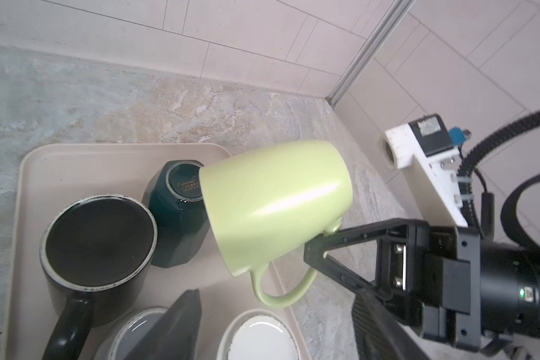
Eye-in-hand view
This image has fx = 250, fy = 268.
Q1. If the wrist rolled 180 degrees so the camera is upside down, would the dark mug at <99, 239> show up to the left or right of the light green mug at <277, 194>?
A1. Right.

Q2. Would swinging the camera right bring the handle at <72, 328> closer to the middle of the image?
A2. No.

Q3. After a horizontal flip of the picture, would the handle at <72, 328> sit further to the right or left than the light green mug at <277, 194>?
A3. Right.

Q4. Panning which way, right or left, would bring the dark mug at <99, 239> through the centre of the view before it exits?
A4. Left.

